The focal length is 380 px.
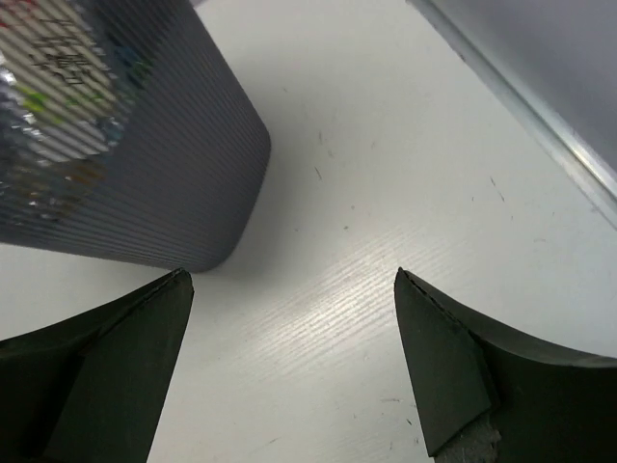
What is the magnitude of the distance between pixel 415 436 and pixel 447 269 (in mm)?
142

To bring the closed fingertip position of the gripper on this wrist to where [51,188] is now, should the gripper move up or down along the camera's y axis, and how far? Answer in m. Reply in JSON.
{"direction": "up", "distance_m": 0.043}

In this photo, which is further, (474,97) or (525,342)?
(474,97)

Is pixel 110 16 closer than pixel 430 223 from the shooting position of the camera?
Yes

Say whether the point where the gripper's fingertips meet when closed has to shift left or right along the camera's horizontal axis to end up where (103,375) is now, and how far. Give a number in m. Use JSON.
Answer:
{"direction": "left", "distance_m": 0.041}

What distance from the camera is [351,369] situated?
337 millimetres

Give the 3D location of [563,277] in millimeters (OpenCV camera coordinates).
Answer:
(208, 33, 305)

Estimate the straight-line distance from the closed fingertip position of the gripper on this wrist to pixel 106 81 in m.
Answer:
0.16

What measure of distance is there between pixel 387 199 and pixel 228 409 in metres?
0.26

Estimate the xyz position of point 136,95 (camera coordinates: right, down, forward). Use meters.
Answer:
(-0.103, -0.084, 0.223)

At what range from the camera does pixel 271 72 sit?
45.3 centimetres

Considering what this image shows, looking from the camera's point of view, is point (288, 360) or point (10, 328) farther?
point (10, 328)

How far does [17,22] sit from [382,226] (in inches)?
11.52

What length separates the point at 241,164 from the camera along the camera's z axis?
36.3cm

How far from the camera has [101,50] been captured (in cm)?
19.9

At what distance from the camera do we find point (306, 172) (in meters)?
0.40

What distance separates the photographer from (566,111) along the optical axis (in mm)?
350

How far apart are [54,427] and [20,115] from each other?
161mm

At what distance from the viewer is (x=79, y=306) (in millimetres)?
449

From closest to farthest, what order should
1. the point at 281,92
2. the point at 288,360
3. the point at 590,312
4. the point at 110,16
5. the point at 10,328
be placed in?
the point at 110,16
the point at 590,312
the point at 288,360
the point at 281,92
the point at 10,328

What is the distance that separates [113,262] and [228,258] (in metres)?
0.16

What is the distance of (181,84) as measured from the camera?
260mm

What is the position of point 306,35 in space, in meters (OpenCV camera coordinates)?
(-0.003, -0.244, 0.452)

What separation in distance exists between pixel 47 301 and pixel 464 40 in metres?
0.57

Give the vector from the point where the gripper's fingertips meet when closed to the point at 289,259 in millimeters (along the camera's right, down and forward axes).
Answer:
(-13, 6, 234)

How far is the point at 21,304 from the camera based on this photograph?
0.48m

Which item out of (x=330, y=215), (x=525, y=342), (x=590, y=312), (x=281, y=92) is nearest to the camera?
(x=525, y=342)
